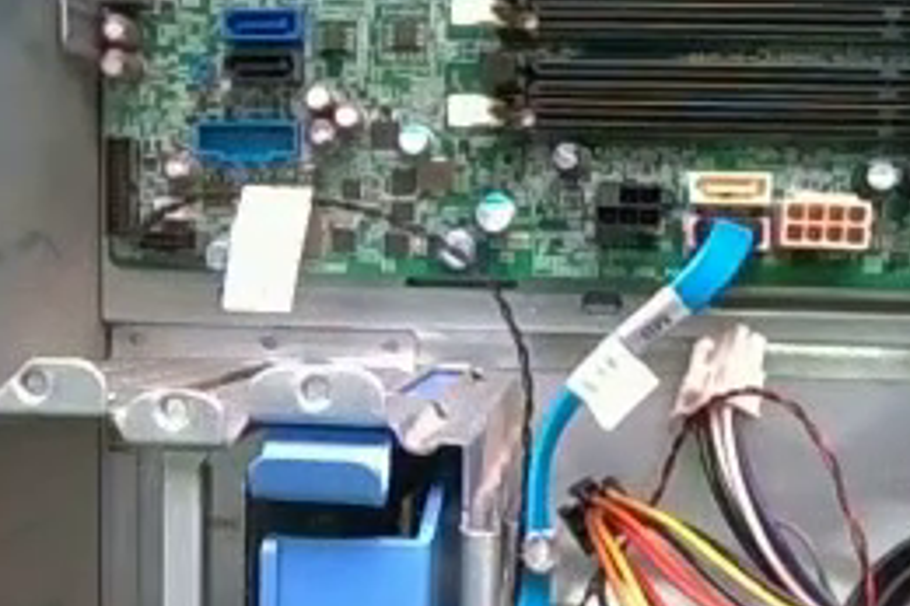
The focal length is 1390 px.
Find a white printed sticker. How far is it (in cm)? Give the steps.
Pixel: (267, 239)
Endpoints: (258, 315), (274, 186)
Apparent size = √((274 - 258)² + (315 - 186)²) = 130 px
Real size ≈ 2.5 cm
Distance from the camera = focal length × real size / apparent size = 1390 × 2.5 / 130 = 26.7 cm
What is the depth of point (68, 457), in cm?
31.1
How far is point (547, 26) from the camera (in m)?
0.29
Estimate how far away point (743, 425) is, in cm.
31.5
